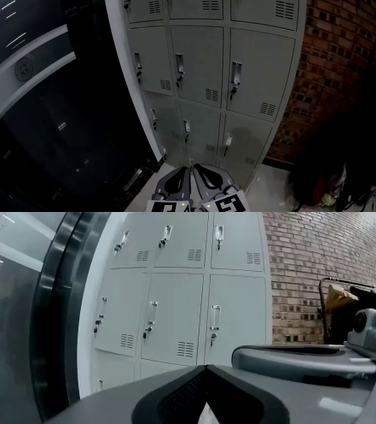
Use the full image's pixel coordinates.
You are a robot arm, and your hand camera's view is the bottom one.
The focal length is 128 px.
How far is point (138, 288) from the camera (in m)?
0.601
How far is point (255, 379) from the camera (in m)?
0.078
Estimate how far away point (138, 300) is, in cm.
59.0
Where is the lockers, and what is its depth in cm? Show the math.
Location: (176, 294)
Edges: (168, 362), (177, 274)
Size in pixels = √((177 − 168)² + (362 − 274)²) = 88 px
Physical size ≈ 41.0 cm
Distance = focal length × physical size / size in pixels = 128 × 41.0 / 88 = 59.6 cm
